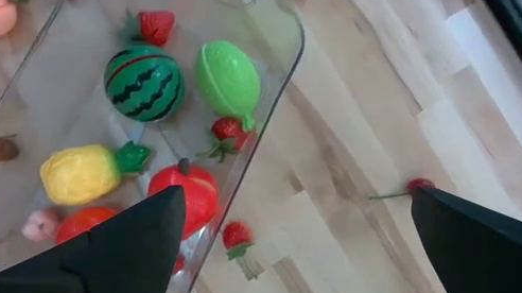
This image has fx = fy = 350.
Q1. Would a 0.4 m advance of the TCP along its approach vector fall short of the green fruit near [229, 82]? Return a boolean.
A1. false

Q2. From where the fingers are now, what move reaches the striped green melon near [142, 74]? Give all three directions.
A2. left: 0.11 m / up: 0.01 m / forward: 0.17 m

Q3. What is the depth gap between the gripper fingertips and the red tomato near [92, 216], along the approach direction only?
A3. around 0.14 m

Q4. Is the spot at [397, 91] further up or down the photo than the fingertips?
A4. up

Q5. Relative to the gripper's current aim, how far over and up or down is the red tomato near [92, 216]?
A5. left: 0.16 m / down: 0.09 m

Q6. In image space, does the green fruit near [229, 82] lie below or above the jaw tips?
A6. above

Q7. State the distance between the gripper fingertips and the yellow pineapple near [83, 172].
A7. around 0.22 m

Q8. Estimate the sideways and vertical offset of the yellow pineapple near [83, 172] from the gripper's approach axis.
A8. left: 0.16 m / down: 0.06 m

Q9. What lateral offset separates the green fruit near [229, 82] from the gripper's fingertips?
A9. left: 0.05 m

